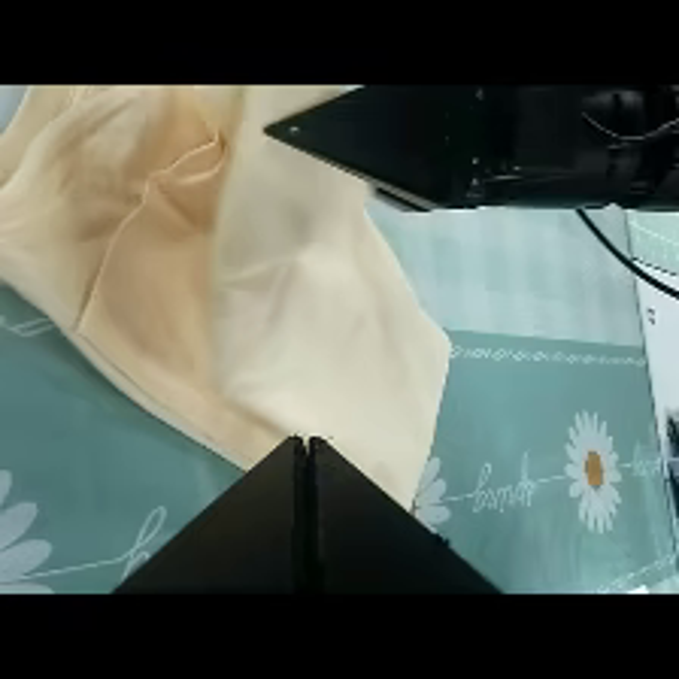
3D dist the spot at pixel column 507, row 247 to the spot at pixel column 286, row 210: 27.6 cm.
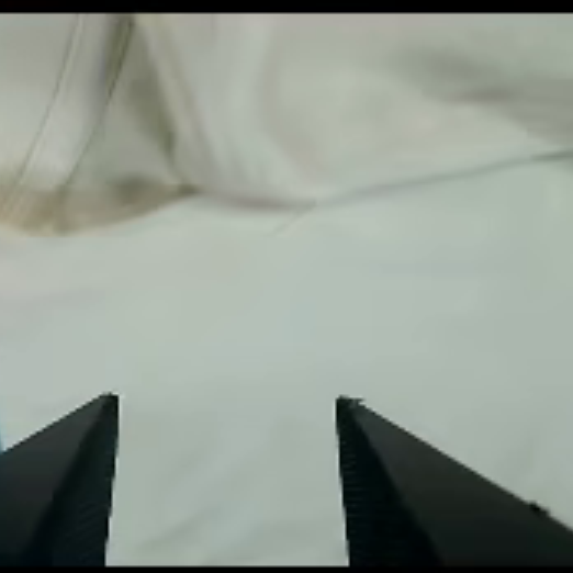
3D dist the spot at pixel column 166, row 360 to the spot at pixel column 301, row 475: 8.2 cm.
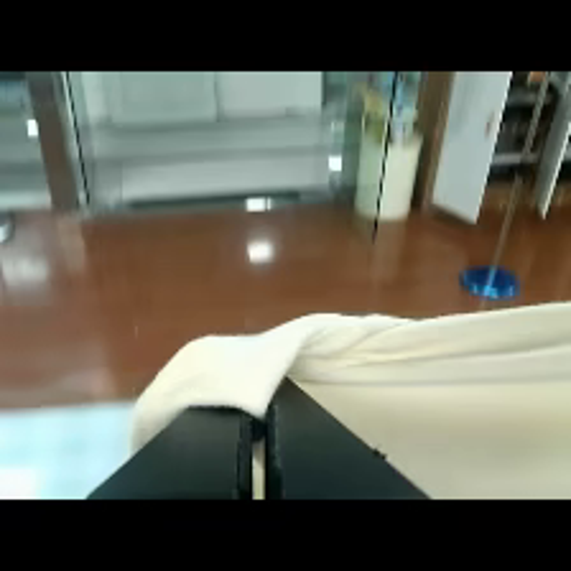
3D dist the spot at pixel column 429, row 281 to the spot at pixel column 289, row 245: 29.7 cm.
